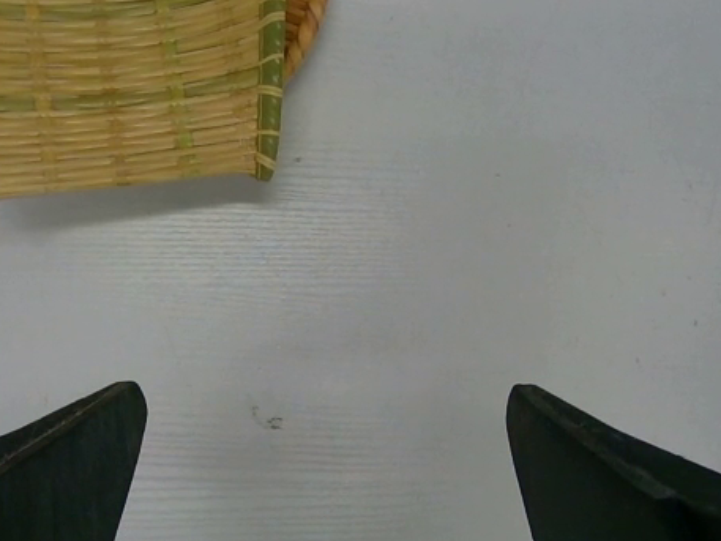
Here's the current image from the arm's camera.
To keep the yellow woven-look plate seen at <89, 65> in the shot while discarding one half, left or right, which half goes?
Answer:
Right.
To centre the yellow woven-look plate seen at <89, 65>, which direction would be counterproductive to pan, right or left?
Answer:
Right.
